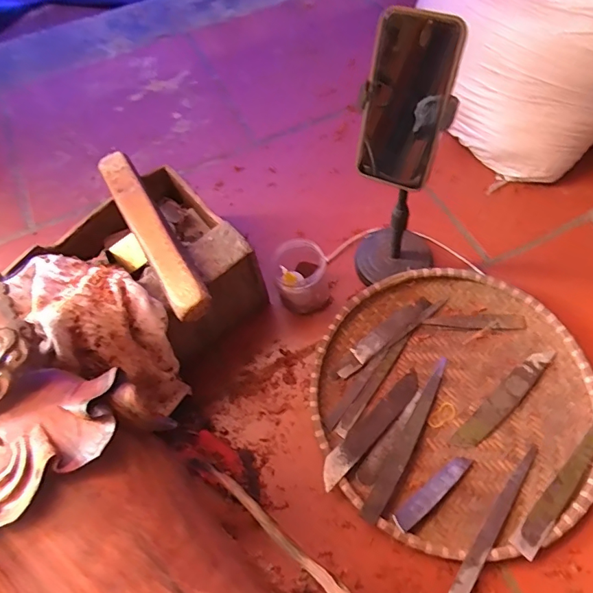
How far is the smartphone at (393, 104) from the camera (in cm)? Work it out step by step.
Edges: (429, 10), (400, 188)
Real span across the line of sight ≈ 17.7 cm
Span in the image = √((429 - 400)² + (188 - 10)²) = 180 px
Focal length ≈ 450 px
Depth = focal length · real span / span in the image = 450 · 17.7 / 180 = 44.2 cm
